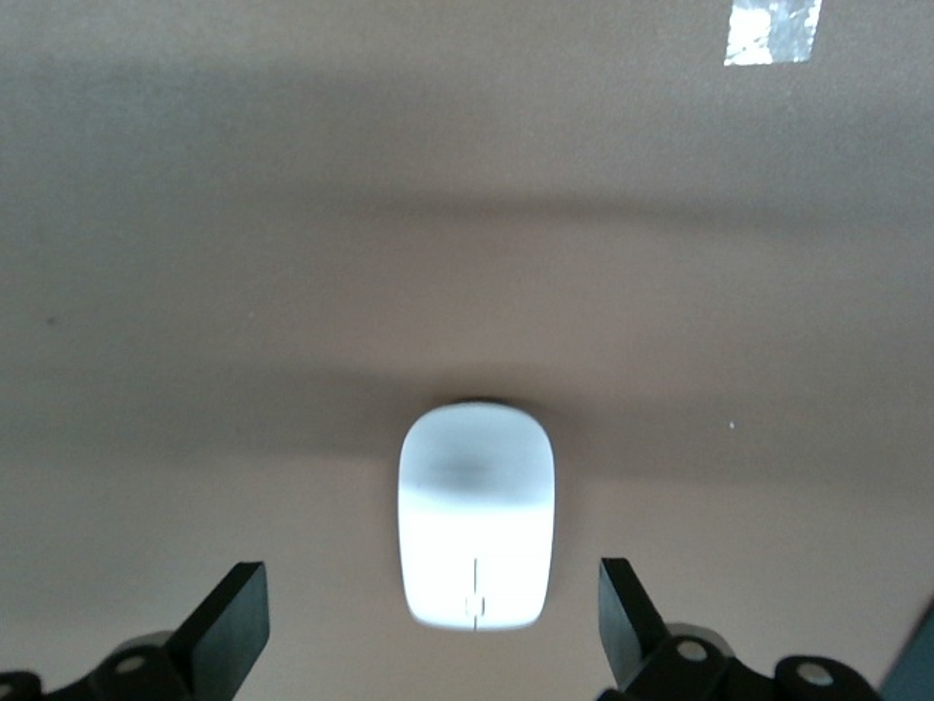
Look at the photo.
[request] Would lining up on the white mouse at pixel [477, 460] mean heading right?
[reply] yes
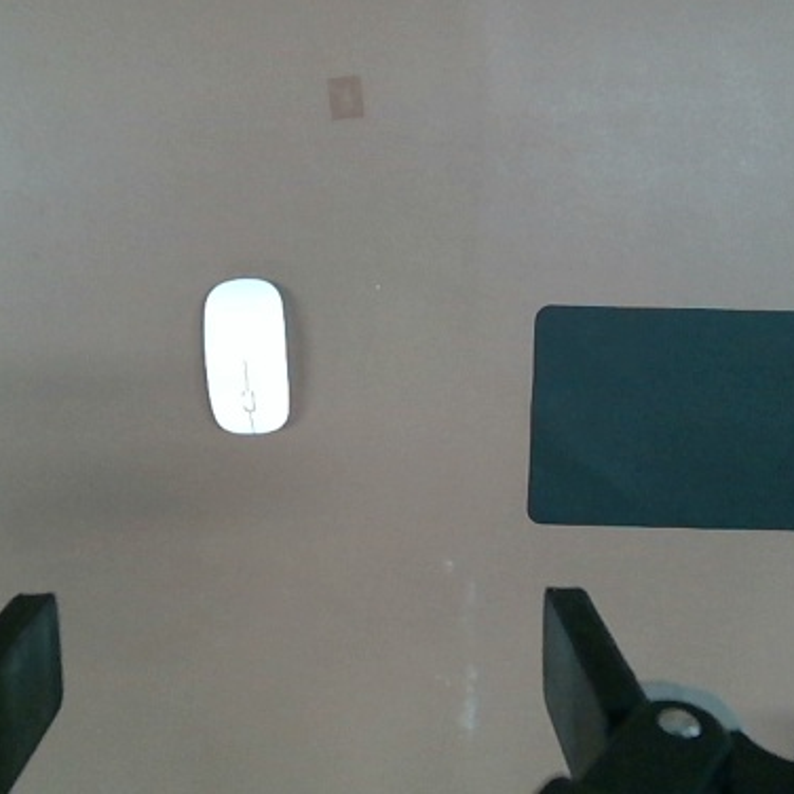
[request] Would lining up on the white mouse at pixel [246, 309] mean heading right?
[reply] no
